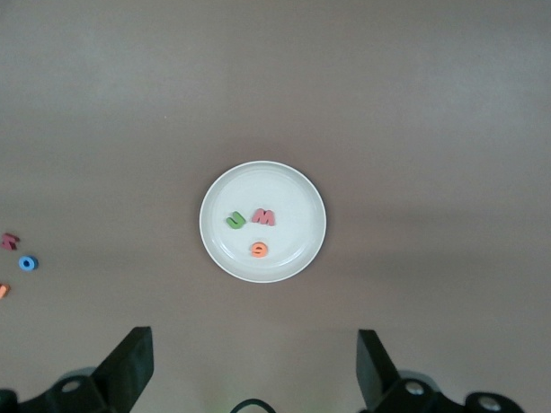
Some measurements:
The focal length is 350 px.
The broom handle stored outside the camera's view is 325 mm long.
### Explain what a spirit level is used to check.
A spirit level is used to check whether a surface is perfectly horizontal or vertical.

### What's the range from the camera to point (x=360, y=113)?
535mm

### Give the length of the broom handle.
The broom handle is 325 mm long.

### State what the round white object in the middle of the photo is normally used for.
Serving or holding food

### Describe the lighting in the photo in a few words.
Soft and slightly dim

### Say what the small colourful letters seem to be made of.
They seem to be made of plastic or foam.

